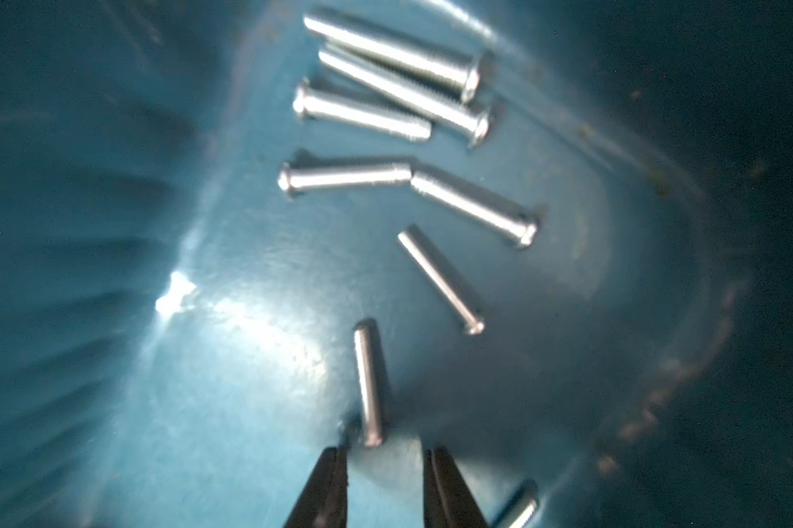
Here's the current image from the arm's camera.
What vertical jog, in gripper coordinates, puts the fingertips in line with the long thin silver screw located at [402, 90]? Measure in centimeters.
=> 9.3 cm up
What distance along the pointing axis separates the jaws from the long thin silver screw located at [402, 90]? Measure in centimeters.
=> 2.6 cm
